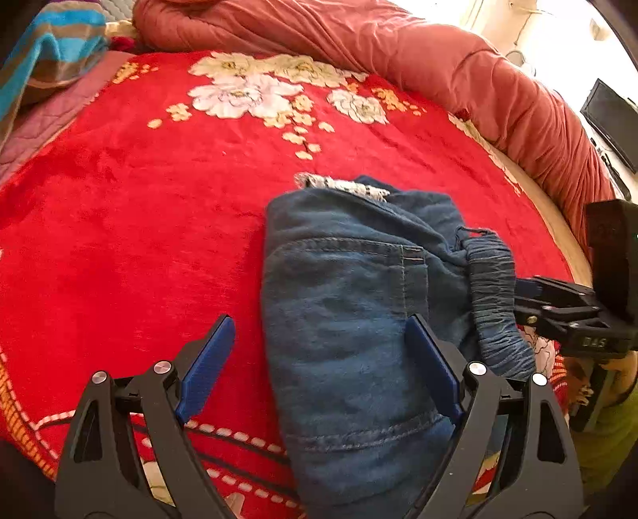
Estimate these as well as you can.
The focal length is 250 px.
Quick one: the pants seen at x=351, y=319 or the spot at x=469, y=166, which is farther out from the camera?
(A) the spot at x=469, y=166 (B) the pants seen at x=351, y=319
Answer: A
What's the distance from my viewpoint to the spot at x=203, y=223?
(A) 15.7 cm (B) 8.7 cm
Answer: A
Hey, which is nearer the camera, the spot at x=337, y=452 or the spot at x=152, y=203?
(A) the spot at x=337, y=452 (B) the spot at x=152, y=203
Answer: A
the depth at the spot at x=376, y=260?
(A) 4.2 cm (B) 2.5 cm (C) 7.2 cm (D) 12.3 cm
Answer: D
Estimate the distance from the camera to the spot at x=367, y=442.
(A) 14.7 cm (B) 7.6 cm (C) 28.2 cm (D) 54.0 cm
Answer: B
